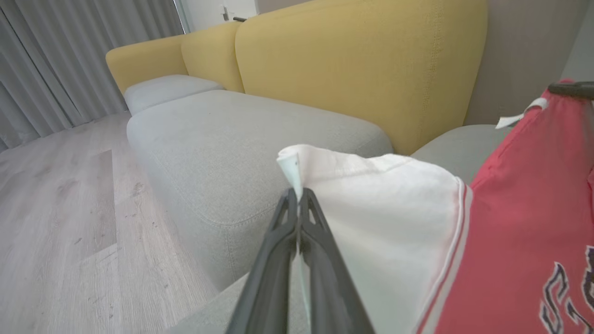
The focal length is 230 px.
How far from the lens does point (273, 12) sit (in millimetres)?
1011

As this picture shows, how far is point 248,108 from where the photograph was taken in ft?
2.714

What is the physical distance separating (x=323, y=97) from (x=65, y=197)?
1.477 m

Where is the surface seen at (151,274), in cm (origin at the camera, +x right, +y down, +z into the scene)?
(-47.1, 31.6, 71.9)

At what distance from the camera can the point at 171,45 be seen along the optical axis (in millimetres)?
2052

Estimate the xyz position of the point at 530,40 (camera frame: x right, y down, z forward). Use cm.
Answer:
(63.0, -37.1, 56.6)

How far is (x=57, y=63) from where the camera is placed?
218.9 centimetres

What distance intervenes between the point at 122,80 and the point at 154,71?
0.943ft

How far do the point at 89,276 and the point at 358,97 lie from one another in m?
1.081

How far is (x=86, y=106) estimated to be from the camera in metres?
2.468

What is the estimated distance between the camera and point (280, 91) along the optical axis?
3.495ft

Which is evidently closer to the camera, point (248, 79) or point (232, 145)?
point (232, 145)

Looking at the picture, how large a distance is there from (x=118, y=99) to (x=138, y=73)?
885mm

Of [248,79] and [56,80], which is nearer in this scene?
[248,79]

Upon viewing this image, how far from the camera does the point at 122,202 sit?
3.539ft

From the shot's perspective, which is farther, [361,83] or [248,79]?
[248,79]

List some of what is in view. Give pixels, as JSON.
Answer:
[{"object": "white sleeve", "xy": [384, 222]}]

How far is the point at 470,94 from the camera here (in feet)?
2.261
